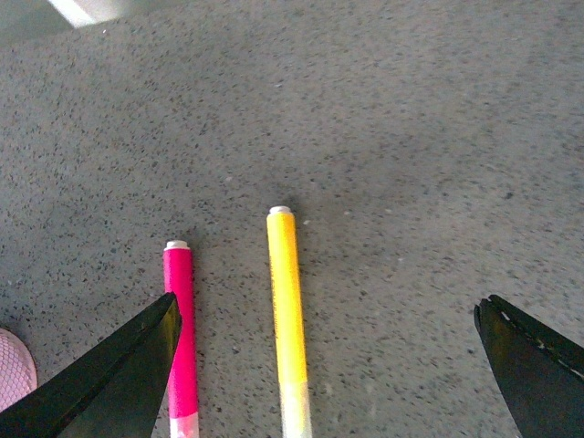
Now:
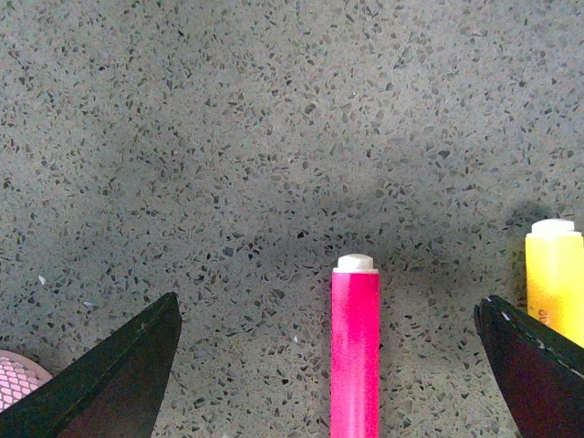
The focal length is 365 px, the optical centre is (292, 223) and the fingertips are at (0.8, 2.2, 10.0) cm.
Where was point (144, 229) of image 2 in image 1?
[67, 244]
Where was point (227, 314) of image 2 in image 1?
[114, 286]
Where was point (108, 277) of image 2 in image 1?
[47, 275]
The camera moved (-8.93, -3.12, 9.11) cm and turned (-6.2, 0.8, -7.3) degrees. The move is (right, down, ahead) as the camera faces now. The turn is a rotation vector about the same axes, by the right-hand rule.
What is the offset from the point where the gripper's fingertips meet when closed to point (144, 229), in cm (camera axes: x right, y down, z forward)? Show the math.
Same point in image 1: (67, 244)
Lens distortion: small
Without the rotation = (67, 244) rotated by (6.2, -0.8, 7.3) degrees = (61, 175)
Shift in x = 61 - 144 = -83 px
Pixels from centre = 61 - 292 = -231 px
Depth = (focal length * move right - pixels from centre * move ahead) / shift = (365 * (-8.93) - (-231) * 9.11) / (-83) = (-3259.45 - (-2104.41)) / (-83) = -1155.04 / (-83) = 13.9 cm
Right of the camera = (x - centre x) * depth / focal length = (144 - 292) * 13.9 / 365 = -5.6 cm
Down from the camera = (y - centre y) * depth / focal length = (229 - 223) * 13.9 / 365 = 0.2 cm
Offset = (right, down, depth) - fingertips = (-5.6, 0.2, 13.9) - (0.8, 2.2, 10.0) = (-6.4, -2.0, 3.9) cm
Between the fingers? no
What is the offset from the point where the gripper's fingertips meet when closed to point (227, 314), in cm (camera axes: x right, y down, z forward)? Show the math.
Same point in image 1: (114, 286)
Lens distortion: small
Without the rotation = (114, 286) rotated by (6.2, -0.8, 7.3) degrees = (105, 223)
Shift in x = 105 - 227 = -122 px
Pixels from centre = 105 - 292 = -187 px
Depth = (focal length * move right - pixels from centre * move ahead) / shift = (365 * (-8.93) - (-187) * 9.11) / (-122) = (-3259.45 - (-1703.57)) / (-122) = -1555.88 / (-122) = 12.8 cm
Right of the camera = (x - centre x) * depth / focal length = (227 - 292) * 12.8 / 365 = -2.3 cm
Down from the camera = (y - centre y) * depth / focal length = (314 - 223) * 12.8 / 365 = 3.2 cm
Offset = (right, down, depth) - fingertips = (-2.3, 3.2, 12.8) - (0.8, 2.2, 10.0) = (-3.1, 1.0, 2.8) cm
Between the fingers? no
